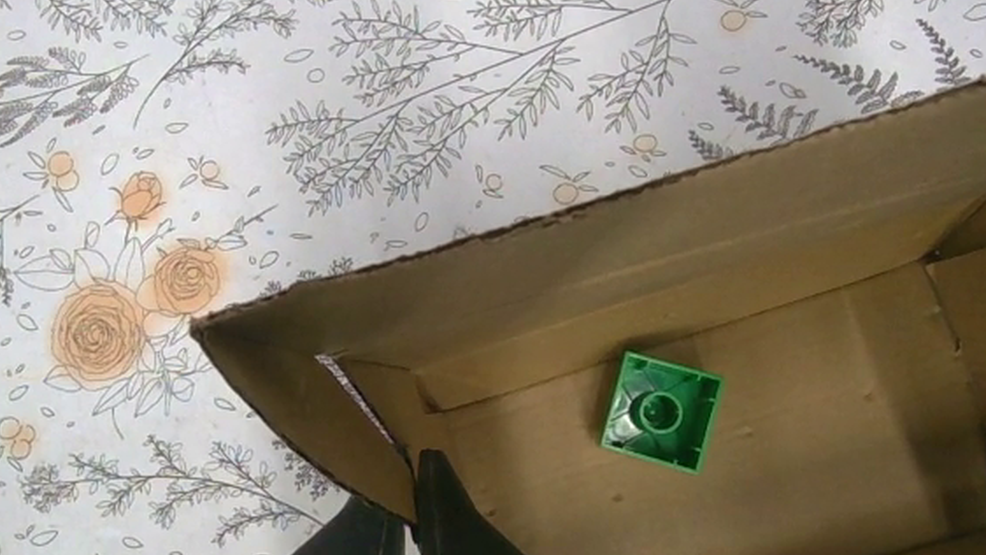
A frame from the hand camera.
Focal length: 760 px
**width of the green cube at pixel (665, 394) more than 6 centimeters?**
No

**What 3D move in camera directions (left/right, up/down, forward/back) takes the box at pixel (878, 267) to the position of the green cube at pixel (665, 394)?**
Left by 7.0 centimeters, down by 4.1 centimeters and back by 0.2 centimeters

